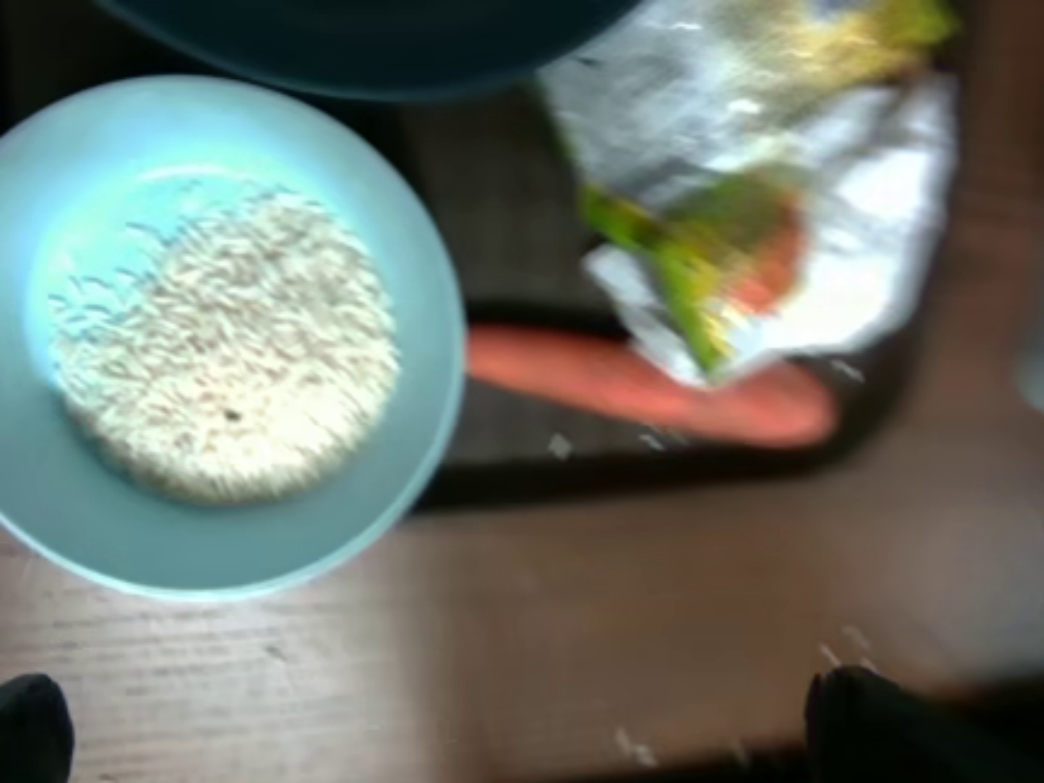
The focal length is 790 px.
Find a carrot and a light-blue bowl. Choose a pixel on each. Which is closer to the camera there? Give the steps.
Carrot: pixel (588, 373), depth ≈ 23.1 cm
Light-blue bowl: pixel (78, 177), depth ≈ 19.1 cm
Compare the depths: 19.1 < 23.1
Closer: light-blue bowl
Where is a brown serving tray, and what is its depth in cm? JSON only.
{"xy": [13, 51], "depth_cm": 18.9}
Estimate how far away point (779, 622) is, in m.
0.304
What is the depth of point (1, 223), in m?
0.182
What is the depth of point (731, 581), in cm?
29.2
